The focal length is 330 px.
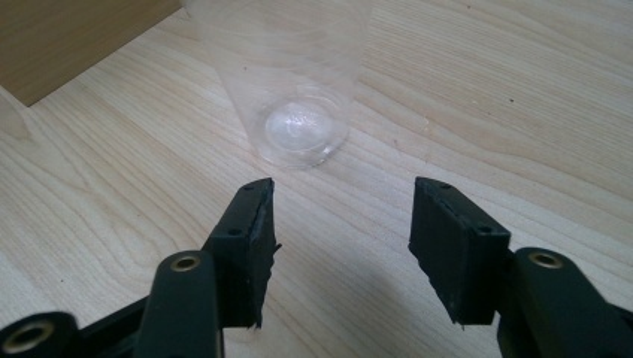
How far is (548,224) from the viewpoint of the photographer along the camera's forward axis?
13.4 centimetres

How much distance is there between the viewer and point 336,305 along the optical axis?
120 millimetres

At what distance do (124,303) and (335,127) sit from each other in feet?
0.356

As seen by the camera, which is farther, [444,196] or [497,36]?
[497,36]

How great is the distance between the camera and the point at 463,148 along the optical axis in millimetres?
153

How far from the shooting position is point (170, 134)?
0.530 ft

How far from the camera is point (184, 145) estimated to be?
15.8 centimetres

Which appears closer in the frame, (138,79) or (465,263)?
(465,263)

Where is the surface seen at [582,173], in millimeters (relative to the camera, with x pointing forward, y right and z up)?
(145, 121, 3)

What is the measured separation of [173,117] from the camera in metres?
0.168

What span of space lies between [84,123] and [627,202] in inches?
10.17

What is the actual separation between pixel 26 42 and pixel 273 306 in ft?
0.579

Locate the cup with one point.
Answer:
(294, 105)

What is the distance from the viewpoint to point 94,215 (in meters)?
0.141

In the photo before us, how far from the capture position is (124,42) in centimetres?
19.8

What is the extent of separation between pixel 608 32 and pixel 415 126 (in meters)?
0.141

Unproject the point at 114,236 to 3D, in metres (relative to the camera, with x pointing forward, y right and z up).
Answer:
(0.136, -0.085, -0.024)

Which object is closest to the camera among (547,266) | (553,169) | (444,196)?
(547,266)
